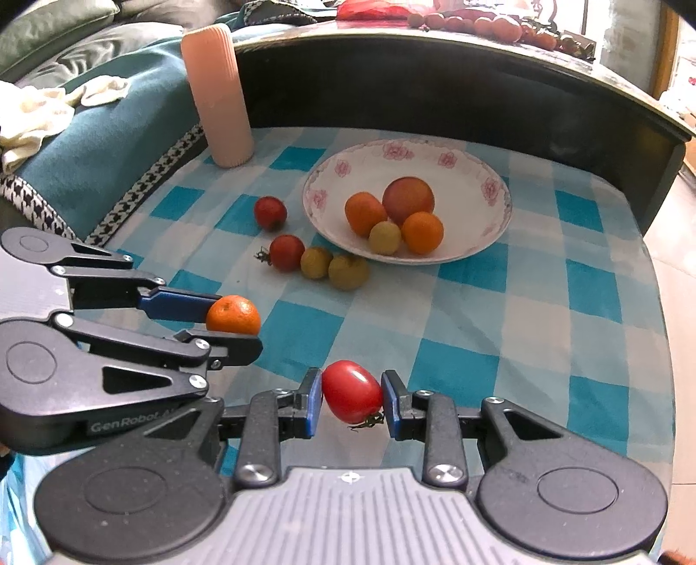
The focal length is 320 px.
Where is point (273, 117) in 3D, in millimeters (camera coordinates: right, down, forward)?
(-115, -279, 423)

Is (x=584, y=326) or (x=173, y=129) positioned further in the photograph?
(x=173, y=129)

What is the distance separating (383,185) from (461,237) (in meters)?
0.102

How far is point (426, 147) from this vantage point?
1.026 ft

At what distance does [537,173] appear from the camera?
12.39 inches

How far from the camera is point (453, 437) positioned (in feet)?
0.233

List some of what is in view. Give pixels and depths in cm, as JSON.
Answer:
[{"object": "red tomato", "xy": [351, 391], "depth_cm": 13.1}, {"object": "teal cushion", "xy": [95, 139], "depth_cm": 24.5}]

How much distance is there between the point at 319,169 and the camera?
0.962 ft

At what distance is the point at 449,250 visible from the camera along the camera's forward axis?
0.241 m

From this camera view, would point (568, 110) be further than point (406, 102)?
No

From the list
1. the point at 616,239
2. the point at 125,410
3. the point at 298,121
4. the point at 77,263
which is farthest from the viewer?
the point at 298,121

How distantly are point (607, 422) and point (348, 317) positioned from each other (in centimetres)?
20.5

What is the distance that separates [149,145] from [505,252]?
423 millimetres

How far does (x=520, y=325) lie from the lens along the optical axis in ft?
0.700

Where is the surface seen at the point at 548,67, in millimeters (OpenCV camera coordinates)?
(208, -247, 223)

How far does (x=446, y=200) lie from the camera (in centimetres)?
29.0

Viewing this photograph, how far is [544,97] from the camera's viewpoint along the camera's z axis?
10.23 inches

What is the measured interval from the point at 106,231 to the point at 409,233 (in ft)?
1.115
